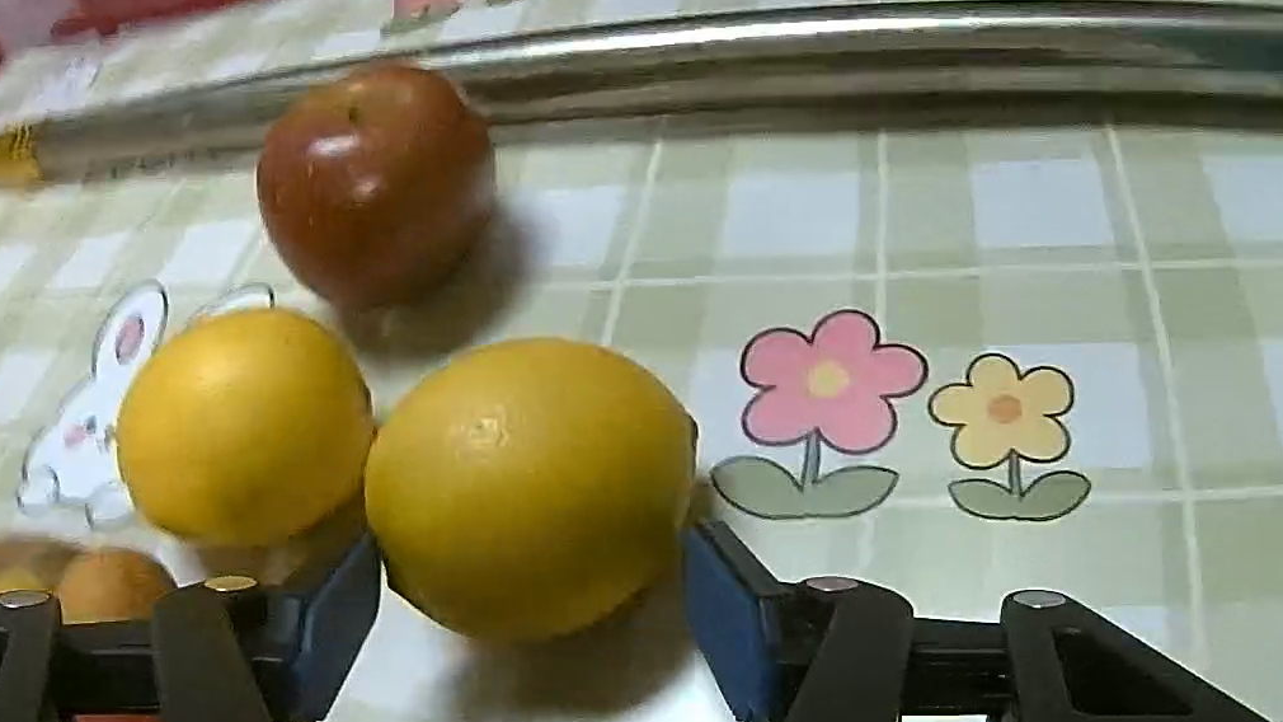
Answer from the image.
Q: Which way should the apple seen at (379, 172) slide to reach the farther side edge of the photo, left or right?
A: Right.
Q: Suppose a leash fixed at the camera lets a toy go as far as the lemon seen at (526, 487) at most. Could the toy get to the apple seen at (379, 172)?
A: No.
